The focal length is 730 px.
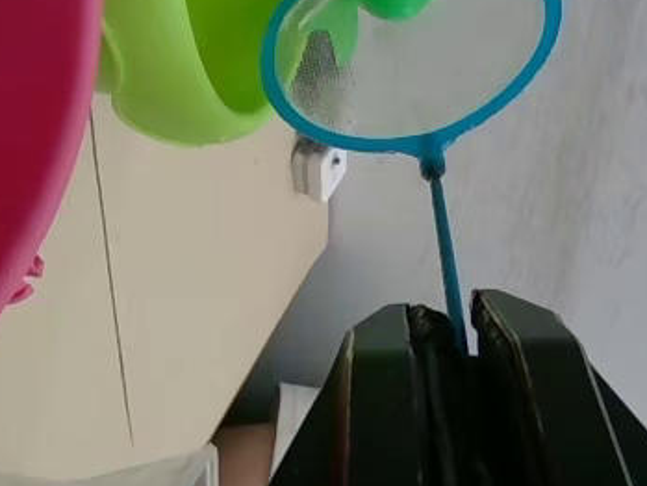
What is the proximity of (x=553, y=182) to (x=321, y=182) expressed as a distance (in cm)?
22.0

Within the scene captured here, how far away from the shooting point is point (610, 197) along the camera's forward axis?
0.65 metres

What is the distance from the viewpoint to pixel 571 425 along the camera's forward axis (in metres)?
0.06

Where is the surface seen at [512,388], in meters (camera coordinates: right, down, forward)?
(0.018, 0.014, 0.067)

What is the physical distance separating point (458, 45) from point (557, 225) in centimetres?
53.9

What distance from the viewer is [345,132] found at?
16.7 centimetres

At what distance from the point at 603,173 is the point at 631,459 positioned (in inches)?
24.60

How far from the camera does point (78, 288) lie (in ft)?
1.03

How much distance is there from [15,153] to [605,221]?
0.62 meters

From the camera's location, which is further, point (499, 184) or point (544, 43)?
point (499, 184)

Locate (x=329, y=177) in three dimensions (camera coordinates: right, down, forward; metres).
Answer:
(0.005, -0.054, 0.599)

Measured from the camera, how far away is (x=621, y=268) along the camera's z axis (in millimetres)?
675

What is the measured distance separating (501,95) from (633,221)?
54.4 centimetres

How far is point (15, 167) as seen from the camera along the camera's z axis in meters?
0.12

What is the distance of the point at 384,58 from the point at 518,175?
51.5cm

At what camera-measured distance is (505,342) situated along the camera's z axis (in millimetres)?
72

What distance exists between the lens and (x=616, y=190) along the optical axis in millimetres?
641

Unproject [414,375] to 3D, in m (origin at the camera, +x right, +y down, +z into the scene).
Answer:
(0.009, 0.013, 0.070)

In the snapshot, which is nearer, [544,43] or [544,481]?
[544,481]

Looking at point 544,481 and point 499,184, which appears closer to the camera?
point 544,481

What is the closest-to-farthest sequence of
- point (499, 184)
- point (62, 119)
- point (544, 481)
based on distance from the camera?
1. point (544, 481)
2. point (62, 119)
3. point (499, 184)

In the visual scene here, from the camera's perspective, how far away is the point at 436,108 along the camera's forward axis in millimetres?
163

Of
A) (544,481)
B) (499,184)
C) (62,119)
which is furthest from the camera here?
(499,184)
